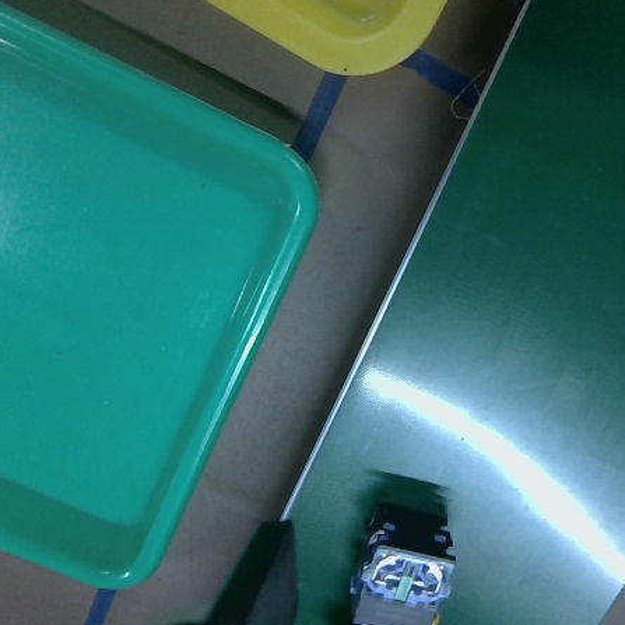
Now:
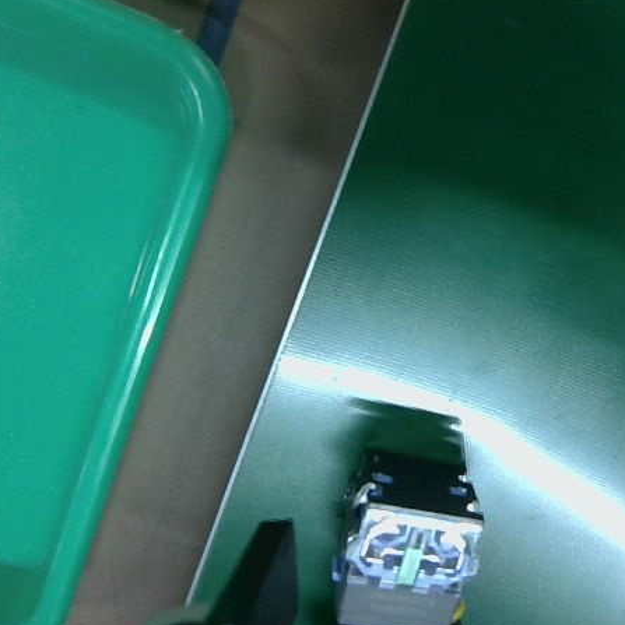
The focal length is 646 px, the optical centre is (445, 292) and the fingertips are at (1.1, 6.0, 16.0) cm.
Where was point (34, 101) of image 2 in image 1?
[171, 180]
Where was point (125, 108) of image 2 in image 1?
[236, 188]
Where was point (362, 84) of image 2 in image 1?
[415, 183]
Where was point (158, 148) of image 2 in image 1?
[259, 218]
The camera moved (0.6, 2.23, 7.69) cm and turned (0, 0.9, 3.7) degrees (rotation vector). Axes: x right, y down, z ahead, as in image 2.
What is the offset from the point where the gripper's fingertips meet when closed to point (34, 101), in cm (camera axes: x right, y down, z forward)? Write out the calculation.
In image 1: (171, 180)
Lens distortion: small
Corrected for the turn = (171, 180) rotated by (0, -0.9, -3.7) degrees = (152, 198)
Parallax in x = 152 - 34 = 118 px
Pixels from centre = 152 - 445 = -293 px
Depth = (focal length * move right - pixels from centre * move ahead) / parallax = (646 * 0.6 - (-293) * 7.69) / 118 = (387.6 - (-2253.17)) / 118 = 2640.77 / 118 = 22.4 cm
Right of the camera = (x - centre x) * depth / focal length = (34 - 445) * 22.4 / 646 = -14.3 cm
Down from the camera = (y - centre y) * depth / focal length = (101 - 292) * 22.4 / 646 = -6.6 cm
Offset = (right, down, depth) - fingertips = (-14.3, -6.6, 22.4) - (1.1, 6.0, 16.0) = (-15.4, -12.6, 6.4) cm
If I closed now, would that point be between the fingertips? no
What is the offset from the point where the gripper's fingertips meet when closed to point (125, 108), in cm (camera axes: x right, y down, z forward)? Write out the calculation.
In image 1: (236, 188)
Lens distortion: small
Corrected for the turn = (236, 188) rotated by (0, -0.9, -3.7) degrees = (218, 202)
Parallax in y = 202 - 108 = 94 px
Pixels from centre = 202 - 292 = -90 px
Depth = (focal length * move down - pixels from centre * move ahead) / parallax = (646 * 2.23 - (-90) * 7.69) / 94 = (1440.58 - (-692.1)) / 94 = 2132.68 / 94 = 22.7 cm
Right of the camera = (x - centre x) * depth / focal length = (125 - 445) * 22.7 / 646 = -11.2 cm
Down from the camera = (y - centre y) * depth / focal length = (108 - 292) * 22.7 / 646 = -6.5 cm
Offset = (right, down, depth) - fingertips = (-11.2, -6.5, 22.7) - (1.1, 6.0, 16.0) = (-12.3, -12.5, 6.7) cm
If I closed now, would that point be between the fingertips? no
